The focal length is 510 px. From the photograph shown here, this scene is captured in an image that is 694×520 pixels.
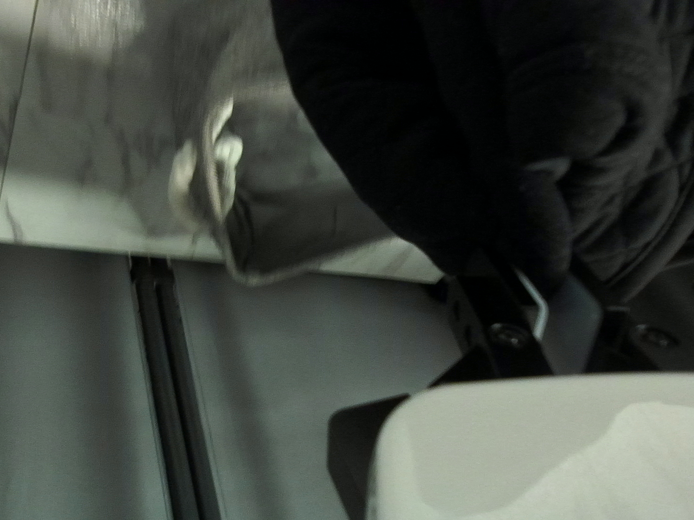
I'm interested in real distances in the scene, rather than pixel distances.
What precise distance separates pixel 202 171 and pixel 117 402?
0.241m

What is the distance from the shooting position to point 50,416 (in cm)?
40.6

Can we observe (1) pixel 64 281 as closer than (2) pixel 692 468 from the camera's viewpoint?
No

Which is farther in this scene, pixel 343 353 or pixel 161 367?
pixel 343 353

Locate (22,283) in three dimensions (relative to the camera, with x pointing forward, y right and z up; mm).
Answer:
(461, -309, -23)

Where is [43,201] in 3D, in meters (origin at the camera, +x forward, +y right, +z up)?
(0.434, -0.271, 0.052)

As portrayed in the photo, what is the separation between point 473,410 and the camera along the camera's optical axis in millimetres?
77

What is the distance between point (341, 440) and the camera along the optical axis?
9.8 centimetres

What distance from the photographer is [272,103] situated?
0.446m

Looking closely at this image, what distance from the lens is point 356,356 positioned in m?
0.644

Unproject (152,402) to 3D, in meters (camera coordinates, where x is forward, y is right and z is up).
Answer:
(0.462, -0.182, -0.133)

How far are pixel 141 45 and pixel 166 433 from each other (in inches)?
12.78

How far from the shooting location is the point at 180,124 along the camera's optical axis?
16.78 inches

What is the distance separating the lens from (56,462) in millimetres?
388

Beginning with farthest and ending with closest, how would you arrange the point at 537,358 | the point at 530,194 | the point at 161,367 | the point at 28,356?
the point at 161,367 → the point at 28,356 → the point at 530,194 → the point at 537,358

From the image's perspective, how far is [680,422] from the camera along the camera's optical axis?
76 mm

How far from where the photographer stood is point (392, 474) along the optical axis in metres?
0.071

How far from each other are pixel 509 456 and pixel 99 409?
17.53 inches

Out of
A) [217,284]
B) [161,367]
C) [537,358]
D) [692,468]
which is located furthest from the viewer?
[217,284]

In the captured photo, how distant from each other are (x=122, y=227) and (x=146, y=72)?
177mm

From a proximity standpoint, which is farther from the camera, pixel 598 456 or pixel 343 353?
pixel 343 353

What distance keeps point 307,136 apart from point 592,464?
453 millimetres
